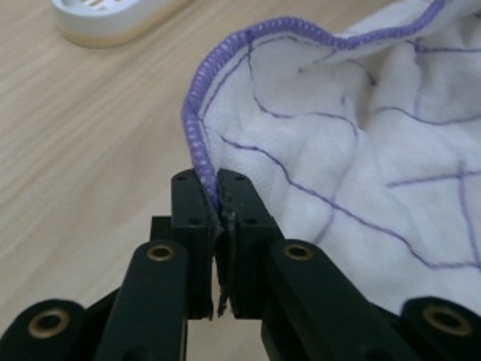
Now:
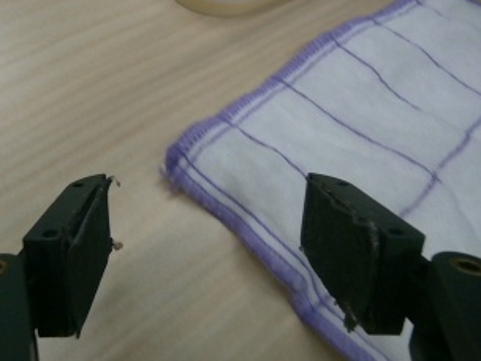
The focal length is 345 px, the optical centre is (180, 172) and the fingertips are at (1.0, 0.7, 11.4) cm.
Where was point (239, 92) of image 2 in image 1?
[134, 113]
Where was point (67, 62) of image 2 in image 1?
out of view
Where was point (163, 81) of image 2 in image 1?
[67, 118]
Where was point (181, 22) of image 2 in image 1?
[76, 60]
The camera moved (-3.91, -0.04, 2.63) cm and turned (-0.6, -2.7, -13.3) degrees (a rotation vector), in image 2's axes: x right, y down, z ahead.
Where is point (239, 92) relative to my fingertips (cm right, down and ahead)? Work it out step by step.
Match in image 1: (134, 113)
Lens distortion: small
Corrected for the turn = (134, 113) rotated by (0.6, 2.7, 13.3) degrees = (165, 102)
Disparity in x = 165 - 239 = -74 px
Pixels from centre = 165 - 180 = -15 px
Depth = (focal length × move right - pixels from centre × move ahead) / disparity = (345 × (-3.91) - (-15) × 2.63) / (-74) = (-1348.95 - (-39.45)) / (-74) = -1309.5 / (-74) = 17.7 cm
Right of the camera = (x - centre x) × depth / focal length = (239 - 180) × 17.7 / 345 = 3.0 cm
Down from the camera = (y - centre y) × depth / focal length = (92 - 172) × 17.7 / 345 = -4.1 cm
Offset = (right, down, depth) - fingertips = (3.0, -4.1, 17.7) - (1.0, 0.7, 11.4) = (2.0, -4.8, 6.3) cm
Is that point where the fingertips would close? no
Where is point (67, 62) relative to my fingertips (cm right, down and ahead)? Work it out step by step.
Match in image 1: out of view, so can't triangulate
Depth ≈ 17.9 cm
Right of the camera = (x - centre x) × depth / focal length = (67 - 180) × 17.9 / 345 = -5.9 cm
Down from the camera = (y - centre y) × depth / focal length = (62 - 172) × 17.9 / 345 = -5.7 cm
Offset = (right, down, depth) - fingertips = (-5.9, -5.7, 17.9) - (1.0, 0.7, 11.4) = (-6.9, -6.4, 6.5) cm
Is that point where the fingertips would close? no
